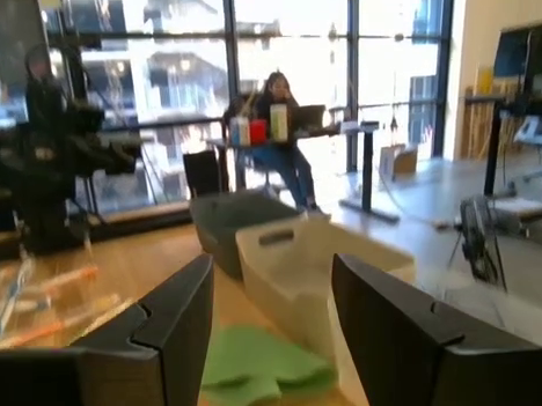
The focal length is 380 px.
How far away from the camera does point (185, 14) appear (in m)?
3.43

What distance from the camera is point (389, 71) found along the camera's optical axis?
182.75 inches

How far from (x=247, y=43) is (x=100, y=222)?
338.2 centimetres

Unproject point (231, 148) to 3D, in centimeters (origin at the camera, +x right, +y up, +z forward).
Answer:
(-26.6, 35.8, 245.0)

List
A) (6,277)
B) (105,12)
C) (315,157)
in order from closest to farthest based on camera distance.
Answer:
(6,277), (105,12), (315,157)

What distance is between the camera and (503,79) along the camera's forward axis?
2.92 m

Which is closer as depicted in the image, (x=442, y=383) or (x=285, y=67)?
(x=442, y=383)

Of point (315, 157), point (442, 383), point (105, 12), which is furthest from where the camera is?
point (315, 157)

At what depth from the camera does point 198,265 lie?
93 millimetres

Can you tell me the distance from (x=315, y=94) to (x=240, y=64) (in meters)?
0.94

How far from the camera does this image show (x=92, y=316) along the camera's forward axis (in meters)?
0.45

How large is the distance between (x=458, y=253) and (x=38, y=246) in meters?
2.54

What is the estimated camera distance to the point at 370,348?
0.272 ft

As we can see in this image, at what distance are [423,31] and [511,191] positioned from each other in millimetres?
2337

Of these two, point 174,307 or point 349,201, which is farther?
point 349,201

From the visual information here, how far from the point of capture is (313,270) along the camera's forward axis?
54.9 cm

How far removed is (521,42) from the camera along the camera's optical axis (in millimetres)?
2810

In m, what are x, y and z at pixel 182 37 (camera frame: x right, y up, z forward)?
(-0.837, 1.558, 3.451)

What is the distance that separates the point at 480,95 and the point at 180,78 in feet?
8.42

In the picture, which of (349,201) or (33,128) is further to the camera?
(349,201)

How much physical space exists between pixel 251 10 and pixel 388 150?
2.27 metres

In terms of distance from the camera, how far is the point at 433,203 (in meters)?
3.65

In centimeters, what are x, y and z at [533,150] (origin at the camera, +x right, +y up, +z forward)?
(277.6, 55.5, 415.3)
